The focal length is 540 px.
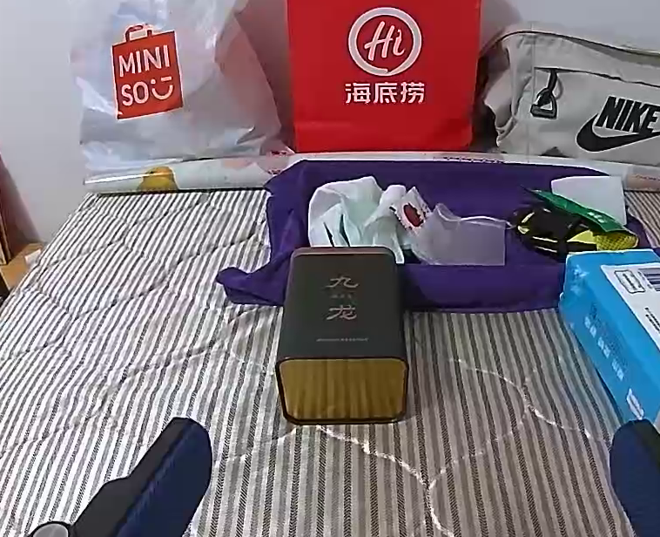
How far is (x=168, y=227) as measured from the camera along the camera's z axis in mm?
564

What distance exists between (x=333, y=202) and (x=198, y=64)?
9.38 inches

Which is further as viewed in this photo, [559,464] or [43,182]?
[43,182]

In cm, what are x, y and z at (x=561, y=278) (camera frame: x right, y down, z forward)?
(18.9, 0.8, 41.0)

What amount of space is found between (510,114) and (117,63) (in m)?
0.49

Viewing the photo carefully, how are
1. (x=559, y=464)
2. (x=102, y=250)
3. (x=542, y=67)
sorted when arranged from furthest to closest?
(x=542, y=67) > (x=102, y=250) > (x=559, y=464)

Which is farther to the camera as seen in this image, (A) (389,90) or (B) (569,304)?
(A) (389,90)

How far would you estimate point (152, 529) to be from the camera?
0.273 feet

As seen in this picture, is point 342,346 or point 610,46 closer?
point 342,346

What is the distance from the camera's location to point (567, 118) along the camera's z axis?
1.949ft

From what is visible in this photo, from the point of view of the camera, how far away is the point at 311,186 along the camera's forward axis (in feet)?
1.84

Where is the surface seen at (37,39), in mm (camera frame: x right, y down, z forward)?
(-460, -343, 679)

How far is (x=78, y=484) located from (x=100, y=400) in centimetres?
7.4

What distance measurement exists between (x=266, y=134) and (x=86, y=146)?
0.24 m

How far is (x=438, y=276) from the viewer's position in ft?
1.37

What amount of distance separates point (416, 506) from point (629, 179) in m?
0.50

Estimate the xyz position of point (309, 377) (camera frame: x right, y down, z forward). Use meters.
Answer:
(-0.013, 0.066, 0.322)

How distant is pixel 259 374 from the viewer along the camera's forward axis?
1.270 ft

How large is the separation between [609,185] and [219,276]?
1.217ft

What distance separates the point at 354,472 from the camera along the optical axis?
1.034ft

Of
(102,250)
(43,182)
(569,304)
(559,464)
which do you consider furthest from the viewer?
(43,182)

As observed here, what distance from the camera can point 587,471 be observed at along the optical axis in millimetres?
297

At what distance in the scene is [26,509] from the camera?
29.1cm
